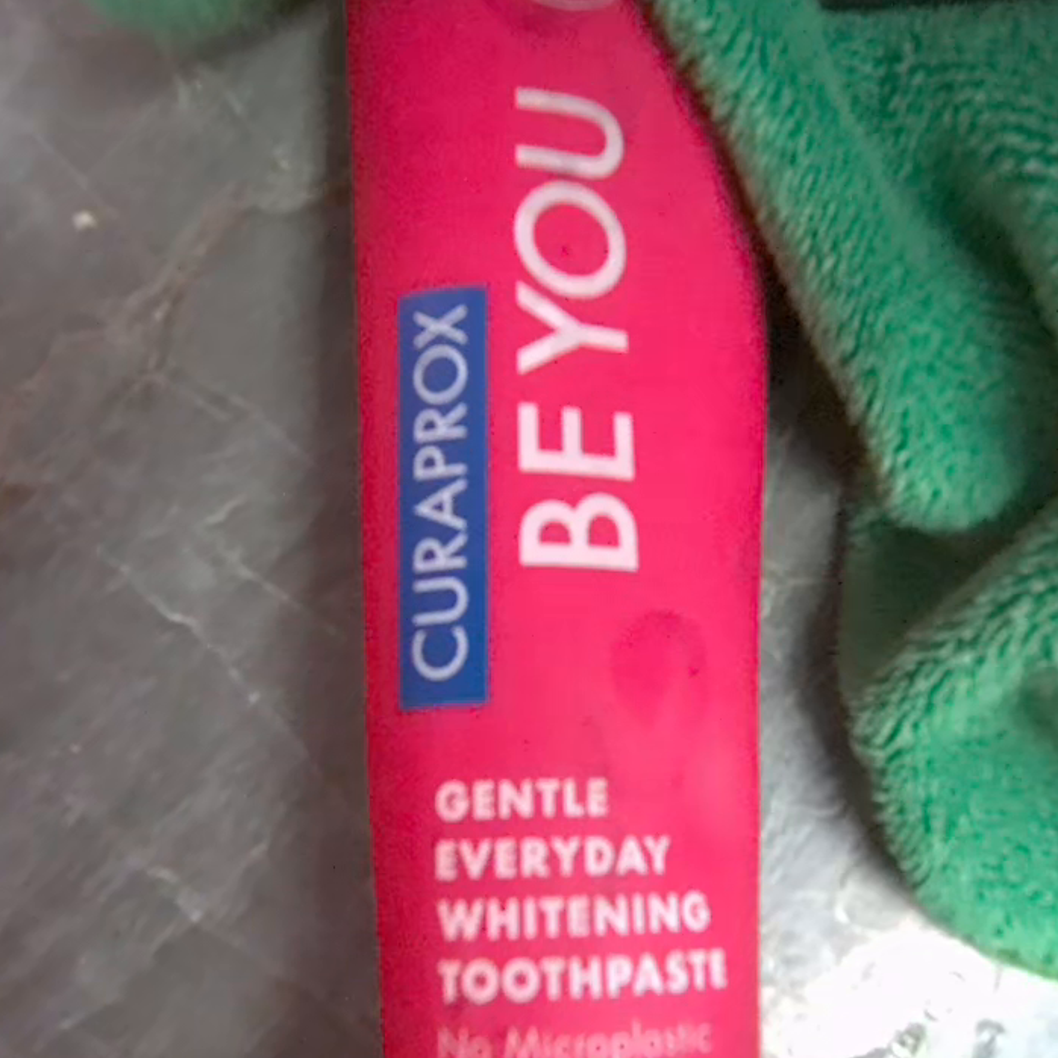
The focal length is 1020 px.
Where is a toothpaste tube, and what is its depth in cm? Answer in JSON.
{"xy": [564, 628], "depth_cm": 7.7}
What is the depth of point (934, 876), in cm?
9.6
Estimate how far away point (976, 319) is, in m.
0.088
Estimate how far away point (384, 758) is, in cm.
8.0
